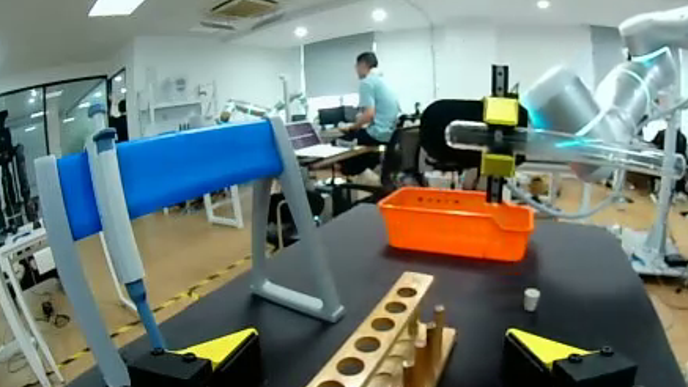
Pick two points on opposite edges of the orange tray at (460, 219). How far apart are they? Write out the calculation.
Real size ≈ 28.0 cm
Opposite edges: (382, 214), (532, 231)
Size in the image = √((532 - 382)² + (231 - 214)²) = 151 px
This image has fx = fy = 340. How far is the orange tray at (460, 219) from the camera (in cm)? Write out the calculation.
Distance from the camera = focal length · real size / size in the image = 340 · 28.0 / 151 = 63.0 cm
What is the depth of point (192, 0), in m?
2.832
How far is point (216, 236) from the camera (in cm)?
290.4
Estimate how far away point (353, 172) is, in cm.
290.4
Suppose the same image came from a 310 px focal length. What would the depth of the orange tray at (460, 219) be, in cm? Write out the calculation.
Distance from the camera = focal length · real size / size in the image = 310 · 28.0 / 151 = 57.5 cm
